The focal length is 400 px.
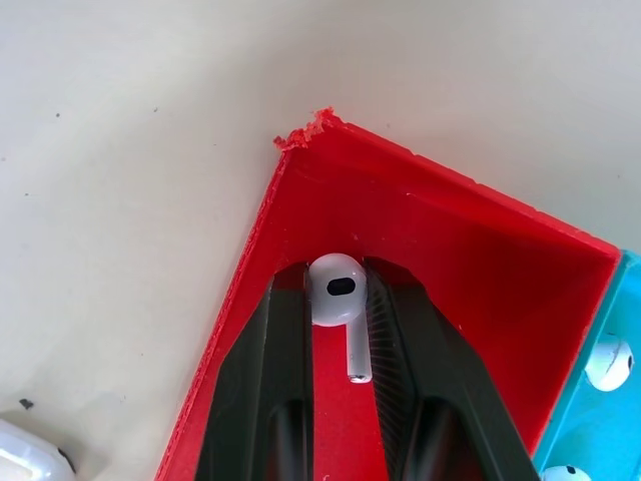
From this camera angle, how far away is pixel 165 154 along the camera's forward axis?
3.88 inches

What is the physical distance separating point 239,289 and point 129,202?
0.036 meters

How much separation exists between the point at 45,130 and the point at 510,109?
0.119 m

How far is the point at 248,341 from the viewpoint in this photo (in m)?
0.068

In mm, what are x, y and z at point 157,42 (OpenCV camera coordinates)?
(-38, -48, 95)

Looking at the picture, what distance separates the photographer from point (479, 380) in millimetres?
62

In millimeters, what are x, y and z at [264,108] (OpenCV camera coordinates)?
(-13, -33, 98)

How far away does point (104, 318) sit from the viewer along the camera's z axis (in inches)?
4.04

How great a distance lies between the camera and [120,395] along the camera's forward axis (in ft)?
0.345

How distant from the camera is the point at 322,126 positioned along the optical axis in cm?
9.5

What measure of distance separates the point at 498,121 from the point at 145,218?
0.316 ft

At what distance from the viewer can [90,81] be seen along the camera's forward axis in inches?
3.72

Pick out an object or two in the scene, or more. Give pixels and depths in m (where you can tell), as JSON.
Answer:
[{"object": "red tray", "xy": [481, 291]}, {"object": "earbud", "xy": [337, 295], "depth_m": 0.094}]

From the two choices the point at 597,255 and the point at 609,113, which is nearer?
the point at 597,255

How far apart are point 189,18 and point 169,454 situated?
0.116 metres

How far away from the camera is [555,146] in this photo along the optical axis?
109 millimetres
